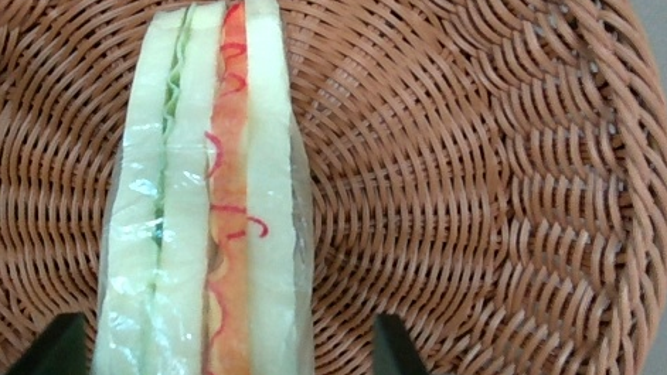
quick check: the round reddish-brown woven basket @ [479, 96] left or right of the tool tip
Confirmed: right.

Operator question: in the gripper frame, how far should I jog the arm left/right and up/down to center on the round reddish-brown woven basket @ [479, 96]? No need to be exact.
Go 9 cm right and 6 cm up.

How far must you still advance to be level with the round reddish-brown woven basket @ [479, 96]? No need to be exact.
6 cm forward.

